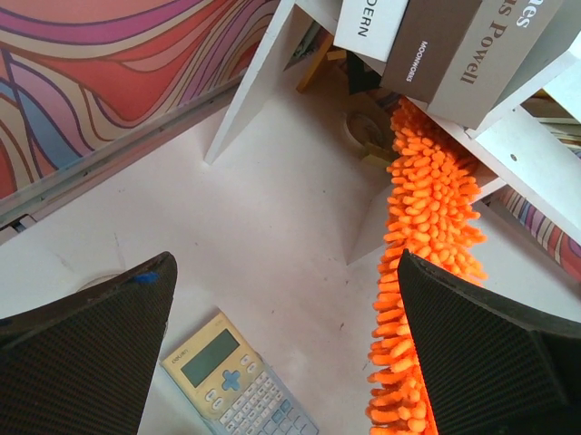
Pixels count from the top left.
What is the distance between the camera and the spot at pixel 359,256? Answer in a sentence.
In camera coordinates, the spot at pixel 359,256 has a depth of 493 mm.
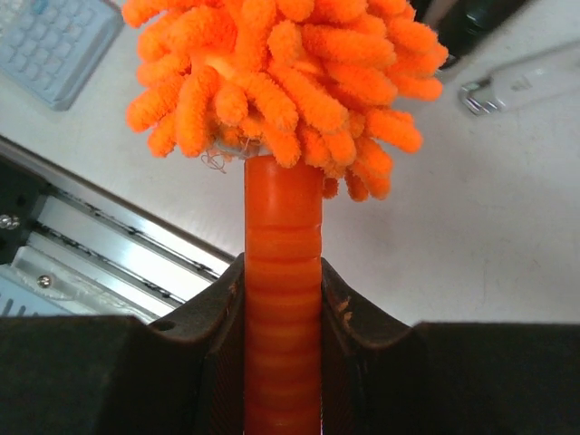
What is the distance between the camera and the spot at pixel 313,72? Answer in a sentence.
In camera coordinates, the spot at pixel 313,72 has a depth of 96 mm.
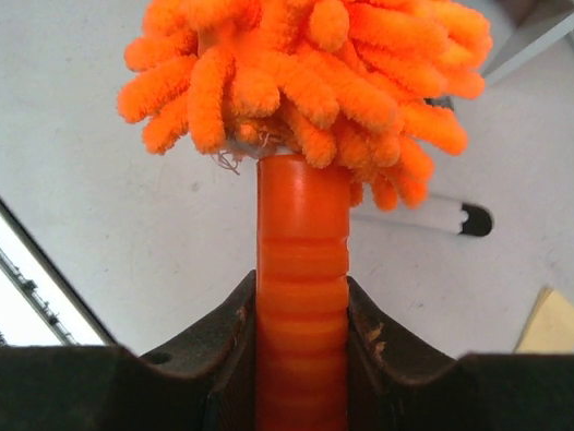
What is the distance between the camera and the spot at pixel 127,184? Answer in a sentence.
In camera coordinates, the spot at pixel 127,184 has a depth of 301 mm.
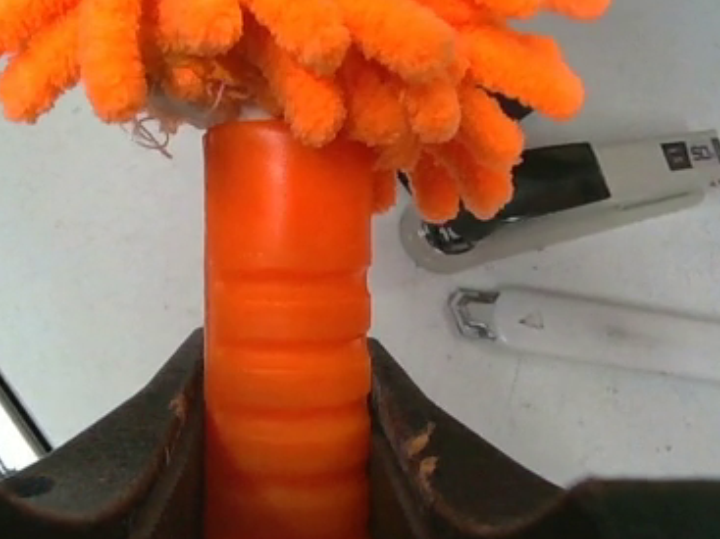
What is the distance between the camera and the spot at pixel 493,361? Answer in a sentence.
In camera coordinates, the spot at pixel 493,361 has a depth of 345 mm.
